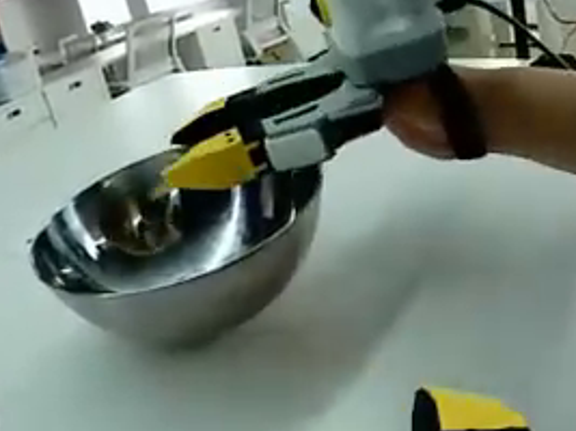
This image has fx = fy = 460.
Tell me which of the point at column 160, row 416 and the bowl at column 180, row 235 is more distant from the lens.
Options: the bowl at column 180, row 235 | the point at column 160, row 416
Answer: the bowl at column 180, row 235
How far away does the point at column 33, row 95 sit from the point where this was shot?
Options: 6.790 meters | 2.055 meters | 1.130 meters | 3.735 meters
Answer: 2.055 meters
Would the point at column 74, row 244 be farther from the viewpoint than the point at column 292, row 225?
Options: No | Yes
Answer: Yes
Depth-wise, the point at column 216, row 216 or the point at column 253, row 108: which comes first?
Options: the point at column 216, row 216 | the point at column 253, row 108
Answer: the point at column 253, row 108
